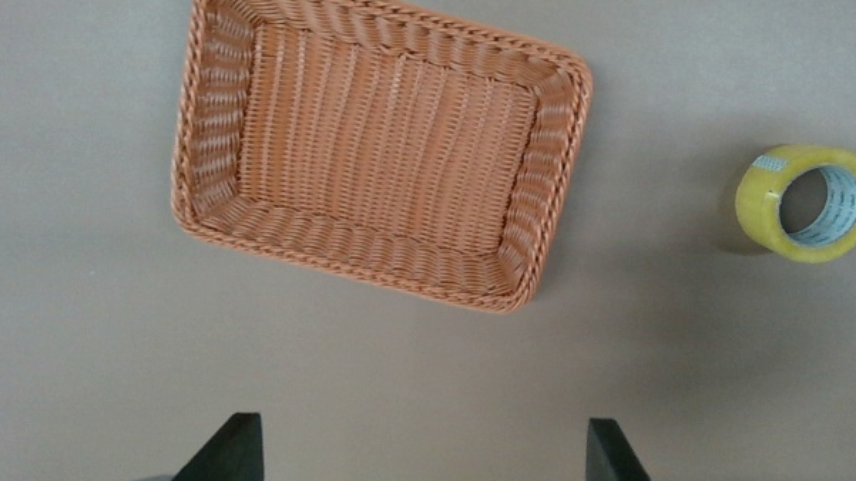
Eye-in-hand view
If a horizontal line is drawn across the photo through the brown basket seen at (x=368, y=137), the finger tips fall below it.
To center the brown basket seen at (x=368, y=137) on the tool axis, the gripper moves 8 cm to the left and 13 cm up.
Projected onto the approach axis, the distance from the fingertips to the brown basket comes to 39 cm.
